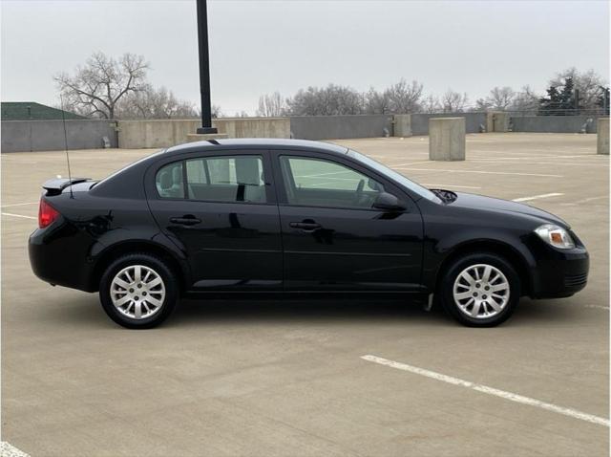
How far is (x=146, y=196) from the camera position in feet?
22.5

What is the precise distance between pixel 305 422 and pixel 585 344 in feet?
8.77

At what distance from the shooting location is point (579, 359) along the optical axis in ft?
19.4

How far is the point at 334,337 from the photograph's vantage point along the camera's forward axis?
6.52 metres

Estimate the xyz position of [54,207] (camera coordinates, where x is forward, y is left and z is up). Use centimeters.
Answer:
(688, 207, 17)

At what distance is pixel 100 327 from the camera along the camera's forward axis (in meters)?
6.90

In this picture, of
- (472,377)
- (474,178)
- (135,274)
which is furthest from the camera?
(474,178)

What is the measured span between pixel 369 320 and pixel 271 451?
2.88 meters

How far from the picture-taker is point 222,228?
22.1 ft

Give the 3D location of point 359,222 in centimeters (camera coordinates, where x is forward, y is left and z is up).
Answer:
(674, -44, 5)

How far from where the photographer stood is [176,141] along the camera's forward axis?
34875mm

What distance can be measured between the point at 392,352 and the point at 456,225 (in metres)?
1.29

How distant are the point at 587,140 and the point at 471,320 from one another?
3608 cm

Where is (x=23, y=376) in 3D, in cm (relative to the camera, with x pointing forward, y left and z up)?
(559, 189, -99)

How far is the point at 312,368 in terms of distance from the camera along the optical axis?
569 cm

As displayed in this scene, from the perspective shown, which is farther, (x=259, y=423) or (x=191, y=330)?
(x=191, y=330)

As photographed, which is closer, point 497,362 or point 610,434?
point 610,434

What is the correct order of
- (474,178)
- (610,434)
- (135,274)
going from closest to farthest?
(610,434) < (135,274) < (474,178)

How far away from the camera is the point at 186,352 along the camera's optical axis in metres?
6.11

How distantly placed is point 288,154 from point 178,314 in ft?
5.66

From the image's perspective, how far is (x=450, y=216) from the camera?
22.3ft

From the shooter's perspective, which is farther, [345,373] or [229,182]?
[229,182]

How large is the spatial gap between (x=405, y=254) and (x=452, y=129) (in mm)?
19964
